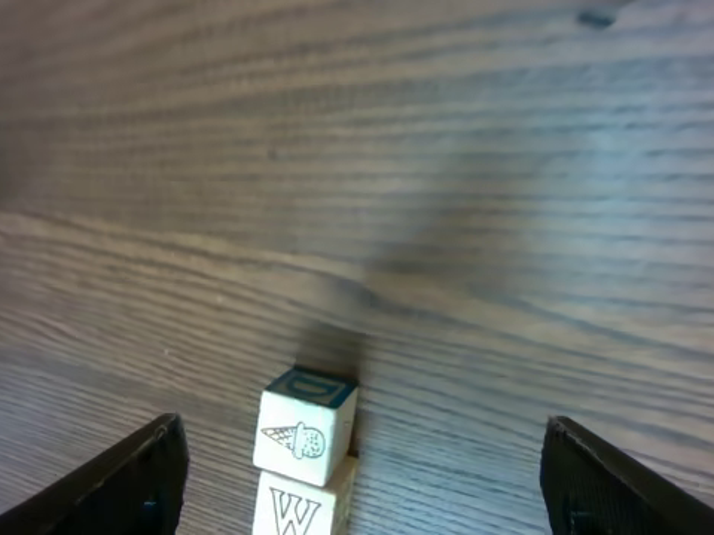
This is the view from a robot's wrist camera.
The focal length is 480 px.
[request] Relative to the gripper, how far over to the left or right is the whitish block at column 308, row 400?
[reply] Around 0.8in left.
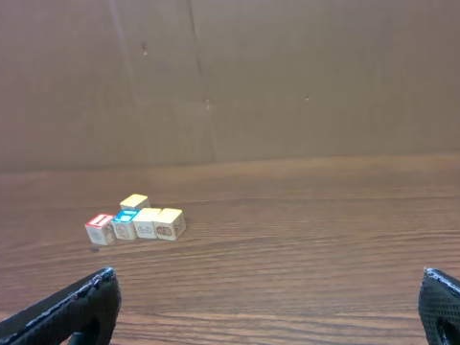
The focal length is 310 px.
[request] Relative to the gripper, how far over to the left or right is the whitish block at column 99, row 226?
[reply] Around 8.9in left.
